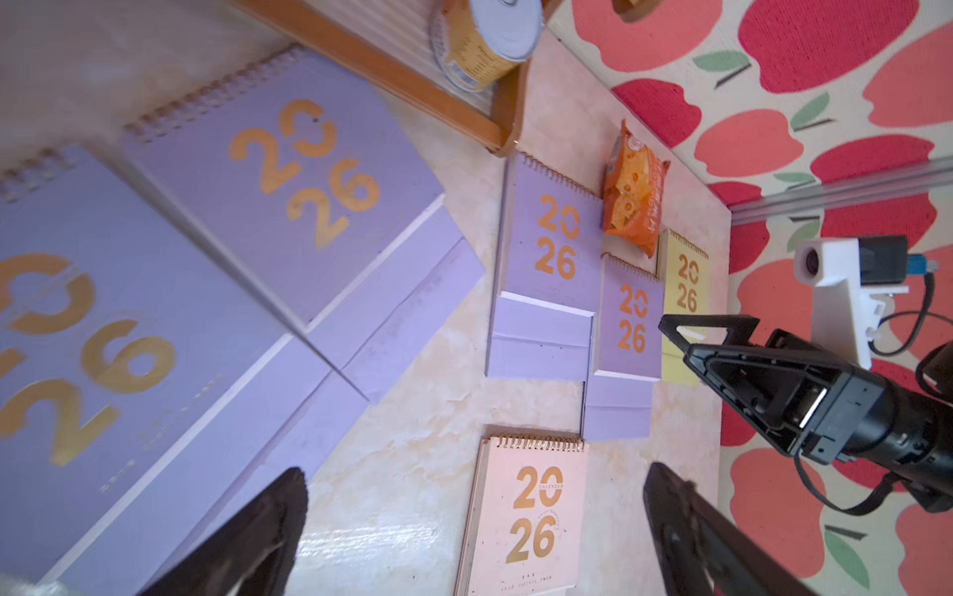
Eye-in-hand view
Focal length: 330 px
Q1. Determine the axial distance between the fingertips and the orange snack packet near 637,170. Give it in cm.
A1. Around 36.4 centimeters

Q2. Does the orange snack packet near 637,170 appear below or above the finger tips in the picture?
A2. Above

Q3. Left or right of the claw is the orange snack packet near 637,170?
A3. Right

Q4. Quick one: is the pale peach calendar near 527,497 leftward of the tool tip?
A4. No

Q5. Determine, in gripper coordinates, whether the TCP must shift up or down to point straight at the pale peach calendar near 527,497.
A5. Down

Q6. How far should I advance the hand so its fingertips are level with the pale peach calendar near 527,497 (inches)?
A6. Around 5.9 inches

